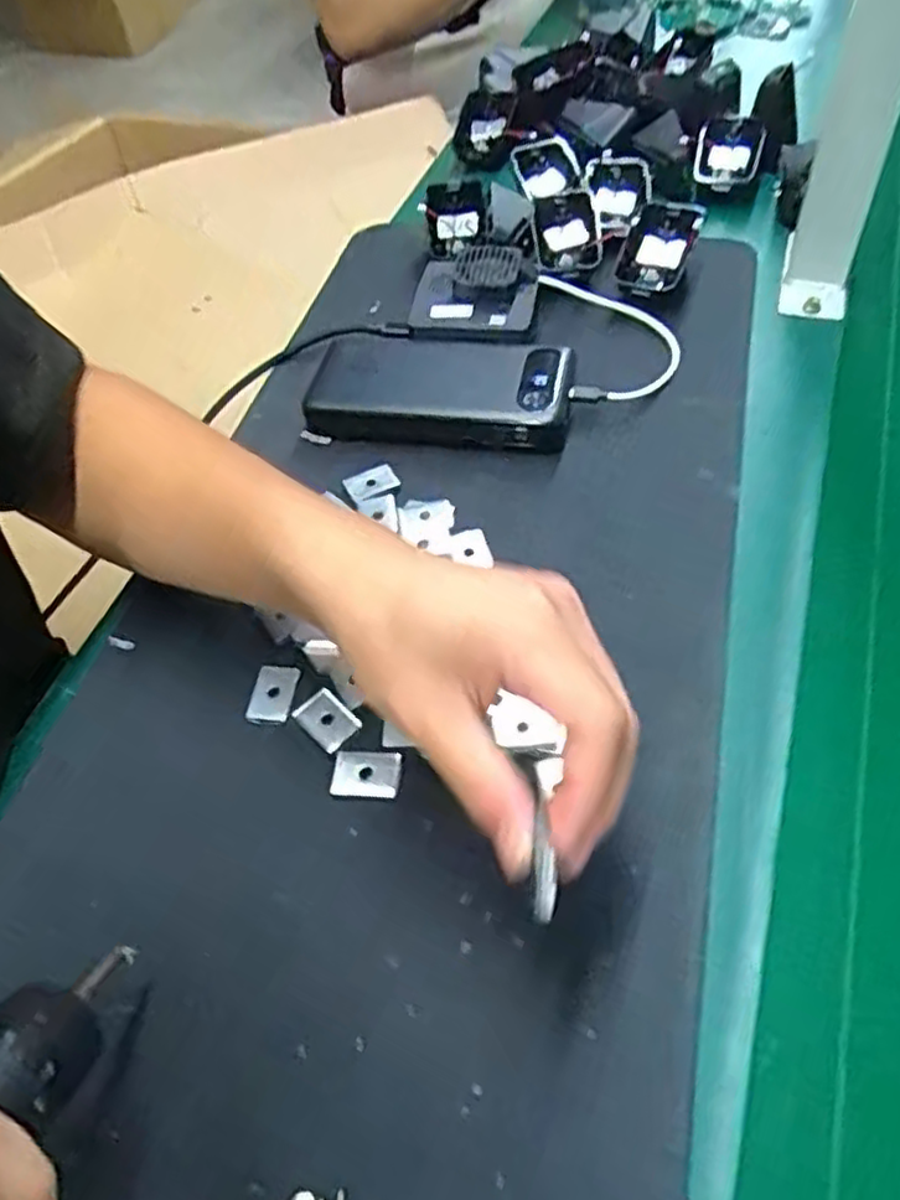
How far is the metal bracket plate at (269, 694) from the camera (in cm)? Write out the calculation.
Endpoints: (281, 666), (265, 723)
Real size ≈ 2.8 cm
Apparent size = √((281 − 265)² + (723 − 666)²) = 59 px
Focal length ≈ 820 px
Distance from the camera = focal length × real size ÷ apparent size = 820 × 2.8 ÷ 59 = 38.9 cm
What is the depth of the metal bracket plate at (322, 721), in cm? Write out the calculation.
Endpoints: (306, 701), (346, 742)
Real size ≈ 2.6 cm
Apparent size = √((346 − 306)² + (742 − 701)²) = 57 px
Distance from the camera = focal length × real size ÷ apparent size = 820 × 2.6 ÷ 57 = 37.4 cm
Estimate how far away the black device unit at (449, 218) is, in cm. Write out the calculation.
Endpoints: (452, 181), (452, 256)
Real size ≈ 5.5 cm
Apparent size = 256 − 181 = 75 px
Distance from the camera = focal length × real size ÷ apparent size = 820 × 5.5 ÷ 75 = 60.1 cm
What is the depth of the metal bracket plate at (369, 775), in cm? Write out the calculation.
Endpoints: (331, 775), (400, 775)
Real size ≈ 3.0 cm
Apparent size = 400 − 331 = 69 px
Distance from the camera = focal length × real size ÷ apparent size = 820 × 3.0 ÷ 69 = 35.7 cm
